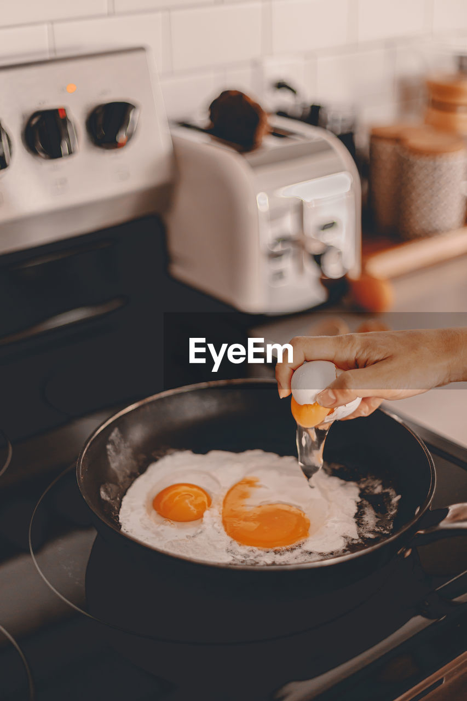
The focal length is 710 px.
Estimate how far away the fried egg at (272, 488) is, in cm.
68.0
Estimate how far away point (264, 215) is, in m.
1.029
